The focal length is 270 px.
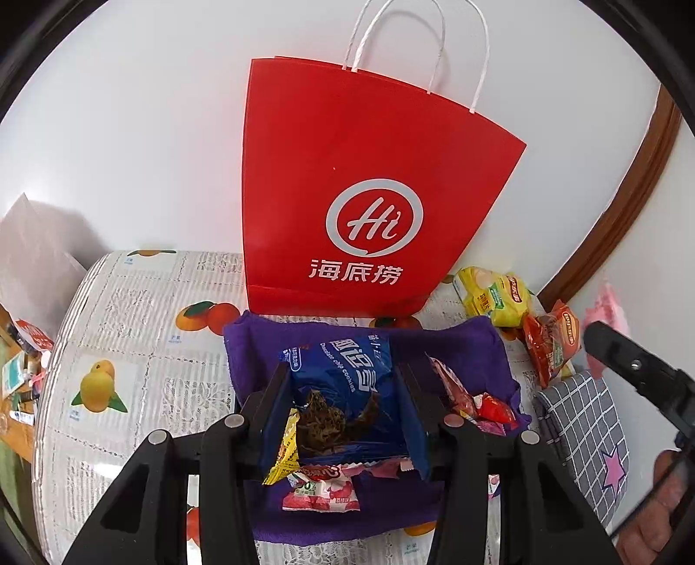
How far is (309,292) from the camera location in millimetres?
291

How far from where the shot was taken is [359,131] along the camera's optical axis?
15.5cm

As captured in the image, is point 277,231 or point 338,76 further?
point 277,231

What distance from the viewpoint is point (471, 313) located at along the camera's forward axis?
0.397 meters

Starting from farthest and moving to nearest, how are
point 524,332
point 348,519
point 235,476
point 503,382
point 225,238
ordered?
point 524,332
point 225,238
point 503,382
point 348,519
point 235,476

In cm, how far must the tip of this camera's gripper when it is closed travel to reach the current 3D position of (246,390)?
13.3

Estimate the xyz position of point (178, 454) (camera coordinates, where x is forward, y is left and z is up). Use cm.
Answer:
(6.2, 5.2, -4.8)

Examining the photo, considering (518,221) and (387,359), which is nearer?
(387,359)

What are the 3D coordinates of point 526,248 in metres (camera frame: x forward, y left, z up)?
(0.439, -0.369, 0.109)

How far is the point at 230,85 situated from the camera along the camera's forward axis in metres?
0.190

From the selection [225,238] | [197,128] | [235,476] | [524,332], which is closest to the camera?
[235,476]

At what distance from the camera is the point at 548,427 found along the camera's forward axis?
0.274m

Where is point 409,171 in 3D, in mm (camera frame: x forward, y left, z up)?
(183, -51, 100)

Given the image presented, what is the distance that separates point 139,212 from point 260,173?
0.841ft

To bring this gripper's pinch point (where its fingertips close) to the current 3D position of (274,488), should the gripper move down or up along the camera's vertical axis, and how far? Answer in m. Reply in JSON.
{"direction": "down", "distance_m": 0.129}

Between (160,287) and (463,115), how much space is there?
385 mm

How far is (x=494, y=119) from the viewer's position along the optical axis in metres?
0.240

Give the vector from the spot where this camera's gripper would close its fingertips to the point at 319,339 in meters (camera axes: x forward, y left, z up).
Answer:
(0.149, 0.024, -0.004)

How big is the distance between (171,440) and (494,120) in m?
0.412

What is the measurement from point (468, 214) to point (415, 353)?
171mm

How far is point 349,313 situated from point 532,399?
1.040ft

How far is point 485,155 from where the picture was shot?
173mm

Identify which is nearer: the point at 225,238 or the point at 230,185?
the point at 230,185

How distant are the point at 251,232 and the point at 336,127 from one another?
116 millimetres

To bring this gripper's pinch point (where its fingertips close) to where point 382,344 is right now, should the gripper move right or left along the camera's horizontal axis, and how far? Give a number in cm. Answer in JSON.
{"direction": "right", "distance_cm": 1.8}

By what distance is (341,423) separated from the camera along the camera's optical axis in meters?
0.102

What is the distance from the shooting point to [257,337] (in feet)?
0.862
